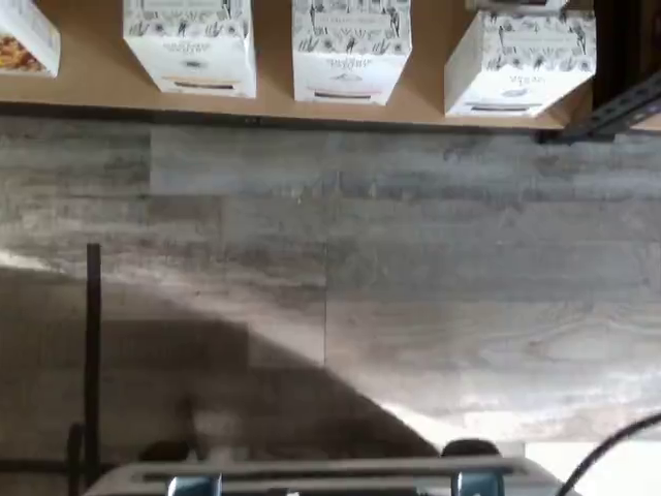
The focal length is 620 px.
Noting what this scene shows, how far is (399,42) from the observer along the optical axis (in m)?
0.64

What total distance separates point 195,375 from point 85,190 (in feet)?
0.97

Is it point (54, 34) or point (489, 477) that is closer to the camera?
point (489, 477)

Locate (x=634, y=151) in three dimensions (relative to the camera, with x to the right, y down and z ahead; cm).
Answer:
(42.9, -15.6, 91.1)

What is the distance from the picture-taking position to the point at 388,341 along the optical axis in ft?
2.86

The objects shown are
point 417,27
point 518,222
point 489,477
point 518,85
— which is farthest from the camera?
point 518,222

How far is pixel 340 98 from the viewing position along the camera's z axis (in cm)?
78.7

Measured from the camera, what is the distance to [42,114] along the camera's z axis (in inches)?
33.81

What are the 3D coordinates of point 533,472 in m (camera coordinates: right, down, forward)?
(0.179, 0.197, 0.579)

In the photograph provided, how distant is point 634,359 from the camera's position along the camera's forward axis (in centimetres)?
89.6

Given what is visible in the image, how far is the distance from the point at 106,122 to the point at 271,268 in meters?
0.30

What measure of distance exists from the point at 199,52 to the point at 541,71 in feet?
1.17

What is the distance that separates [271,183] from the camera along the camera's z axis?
0.88 m

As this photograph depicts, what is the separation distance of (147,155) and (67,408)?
14.12 inches

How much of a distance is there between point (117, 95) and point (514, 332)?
622mm

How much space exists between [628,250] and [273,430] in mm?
566

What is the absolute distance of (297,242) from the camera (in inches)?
34.32

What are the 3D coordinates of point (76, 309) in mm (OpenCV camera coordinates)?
(-356, 68, 850)

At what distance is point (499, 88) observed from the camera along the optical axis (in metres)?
0.70

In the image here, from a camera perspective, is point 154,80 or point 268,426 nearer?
point 154,80

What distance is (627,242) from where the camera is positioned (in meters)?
0.90

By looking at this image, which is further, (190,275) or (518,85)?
(190,275)

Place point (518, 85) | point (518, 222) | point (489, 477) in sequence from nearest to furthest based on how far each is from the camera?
point (489, 477), point (518, 85), point (518, 222)
